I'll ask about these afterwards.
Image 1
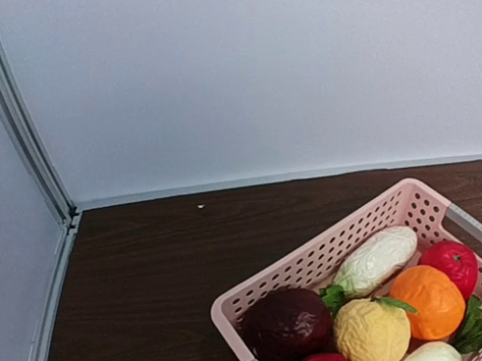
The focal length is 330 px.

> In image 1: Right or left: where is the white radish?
right
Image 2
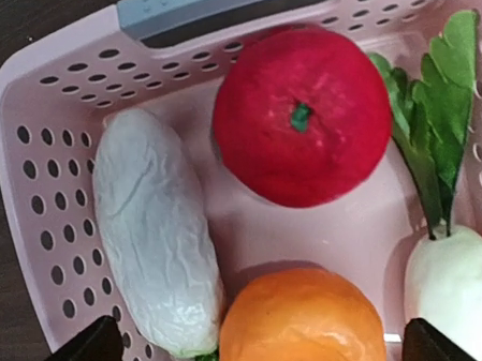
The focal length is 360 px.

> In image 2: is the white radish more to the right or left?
left
